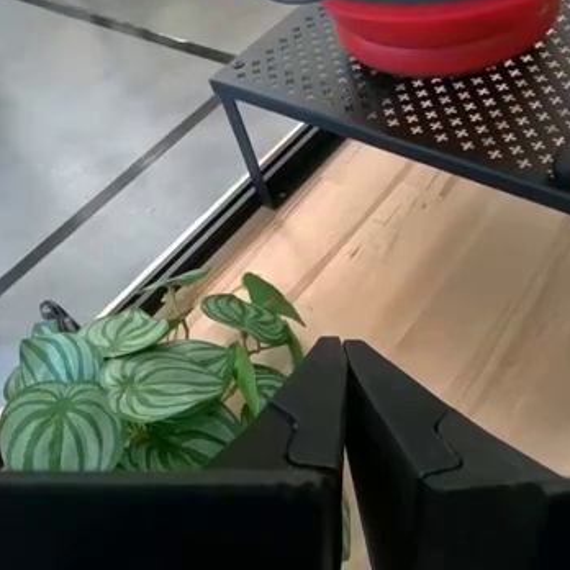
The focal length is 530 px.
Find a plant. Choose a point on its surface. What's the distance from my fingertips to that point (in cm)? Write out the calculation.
Where the fingertips would meet: at (339, 372), depth: about 11.0 cm
Plant: at (120, 389), depth: about 24.2 cm
Ahead = object depth - fingertip depth = 24.2 - 11.0 = 13.2 cm
Right of the fingertips: about -8.8 cm
Down from the fingertips: about 3.1 cm
Straight-line distance = sqrt(ahead^2 + right^2 + down^2) = sqrt(13.2^2 + (-8.8)^2 + 3.1^2) = 16.2 cm
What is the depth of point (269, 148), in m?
0.518
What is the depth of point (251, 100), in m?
0.371
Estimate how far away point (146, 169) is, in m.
2.013
